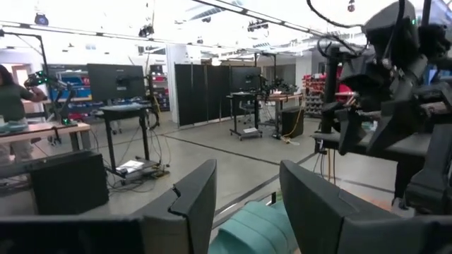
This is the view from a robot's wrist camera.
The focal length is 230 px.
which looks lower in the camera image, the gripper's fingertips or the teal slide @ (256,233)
In the camera image, the teal slide @ (256,233) appears lower than the gripper's fingertips.
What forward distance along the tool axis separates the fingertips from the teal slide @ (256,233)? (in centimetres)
Counting only the direction the gripper points, the teal slide @ (256,233) is ahead of the jaw tips by 16.9 cm.
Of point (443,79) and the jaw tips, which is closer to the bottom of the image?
The jaw tips are closer to the bottom edge than point (443,79).
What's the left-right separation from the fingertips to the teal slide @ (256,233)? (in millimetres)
To line the gripper up with the teal slide @ (256,233), it needs to move 32 mm to the right.
